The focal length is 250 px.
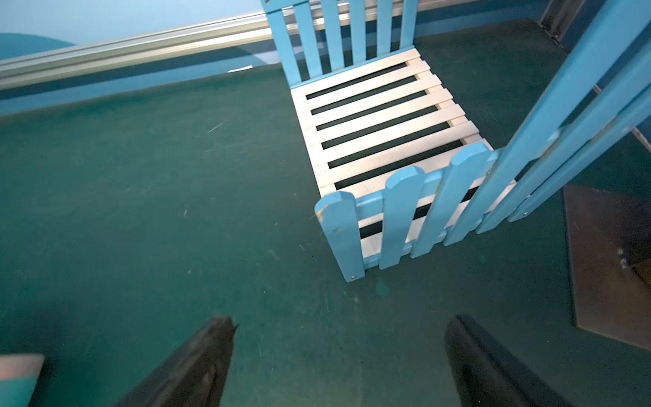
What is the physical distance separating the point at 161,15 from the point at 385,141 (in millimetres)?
414

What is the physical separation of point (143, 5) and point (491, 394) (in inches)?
22.88

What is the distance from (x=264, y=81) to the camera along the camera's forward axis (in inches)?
17.83

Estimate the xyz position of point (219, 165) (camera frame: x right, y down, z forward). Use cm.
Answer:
(-15.6, -5.4, 37.7)

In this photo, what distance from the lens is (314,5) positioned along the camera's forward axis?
0.367 metres

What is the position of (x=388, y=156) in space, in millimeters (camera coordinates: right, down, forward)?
(85, -59, 327)

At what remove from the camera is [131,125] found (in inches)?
17.96

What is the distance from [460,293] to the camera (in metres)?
0.251

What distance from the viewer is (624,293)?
22.5 centimetres

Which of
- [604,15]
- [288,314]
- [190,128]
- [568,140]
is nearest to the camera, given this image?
[604,15]

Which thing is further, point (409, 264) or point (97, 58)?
point (97, 58)

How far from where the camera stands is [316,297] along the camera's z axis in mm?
271

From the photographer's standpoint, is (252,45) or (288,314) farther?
(252,45)

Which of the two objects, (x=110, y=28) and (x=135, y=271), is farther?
(x=110, y=28)

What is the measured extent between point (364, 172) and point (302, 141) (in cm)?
11.0

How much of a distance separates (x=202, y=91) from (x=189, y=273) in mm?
324

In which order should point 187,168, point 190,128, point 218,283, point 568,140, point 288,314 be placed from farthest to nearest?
point 190,128 → point 187,168 → point 218,283 → point 288,314 → point 568,140

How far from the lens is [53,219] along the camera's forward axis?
38.3 cm

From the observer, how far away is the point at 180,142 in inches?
16.33

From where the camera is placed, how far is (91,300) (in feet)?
1.028

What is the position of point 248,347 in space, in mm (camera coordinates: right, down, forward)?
(-77, 134, 261)

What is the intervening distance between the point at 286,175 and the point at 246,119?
0.138 meters

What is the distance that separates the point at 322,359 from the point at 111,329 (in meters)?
0.239
